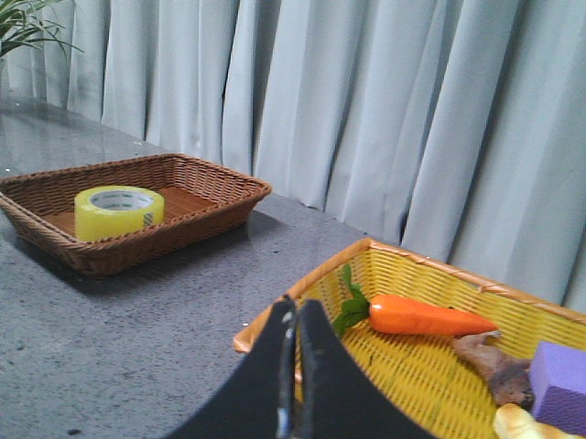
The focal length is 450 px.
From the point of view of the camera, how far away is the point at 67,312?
1.518ft

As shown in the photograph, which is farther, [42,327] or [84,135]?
[84,135]

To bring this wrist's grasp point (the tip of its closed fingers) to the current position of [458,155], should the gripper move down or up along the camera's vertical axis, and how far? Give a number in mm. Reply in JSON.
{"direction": "up", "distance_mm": 112}

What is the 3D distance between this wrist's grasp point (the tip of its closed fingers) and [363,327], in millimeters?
402

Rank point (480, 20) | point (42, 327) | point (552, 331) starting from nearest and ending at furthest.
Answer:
1. point (42, 327)
2. point (552, 331)
3. point (480, 20)

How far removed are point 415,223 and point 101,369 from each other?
492mm

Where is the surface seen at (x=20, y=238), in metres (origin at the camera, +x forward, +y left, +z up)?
(0.586, 0.358, -0.037)

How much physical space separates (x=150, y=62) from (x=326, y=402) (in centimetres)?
111.9

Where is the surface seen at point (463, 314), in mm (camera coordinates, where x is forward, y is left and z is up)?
(486, -180, -112)

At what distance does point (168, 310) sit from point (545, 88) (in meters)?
0.545

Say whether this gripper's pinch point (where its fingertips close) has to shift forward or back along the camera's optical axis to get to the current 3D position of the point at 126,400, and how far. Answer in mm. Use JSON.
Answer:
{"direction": "forward", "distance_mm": 253}

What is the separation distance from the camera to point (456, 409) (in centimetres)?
40.6

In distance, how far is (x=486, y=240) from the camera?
0.677 meters

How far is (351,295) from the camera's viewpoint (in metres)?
0.523

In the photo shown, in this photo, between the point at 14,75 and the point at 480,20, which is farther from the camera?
the point at 14,75

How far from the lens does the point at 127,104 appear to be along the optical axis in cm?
110.8

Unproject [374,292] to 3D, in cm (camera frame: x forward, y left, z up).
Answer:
(56.0, -9.8, -10.3)

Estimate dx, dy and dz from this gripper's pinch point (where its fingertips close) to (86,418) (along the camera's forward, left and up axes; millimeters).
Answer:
(230, 162, -129)

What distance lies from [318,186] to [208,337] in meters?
0.425

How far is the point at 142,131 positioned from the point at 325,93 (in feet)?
1.797

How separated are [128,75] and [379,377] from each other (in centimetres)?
93.6

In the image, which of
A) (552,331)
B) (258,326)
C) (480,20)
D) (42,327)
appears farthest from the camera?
(480,20)

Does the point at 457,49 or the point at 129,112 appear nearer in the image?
the point at 457,49

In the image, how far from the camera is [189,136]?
1002 millimetres

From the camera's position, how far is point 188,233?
590 mm

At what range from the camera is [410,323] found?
0.475m

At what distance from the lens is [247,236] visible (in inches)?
27.03
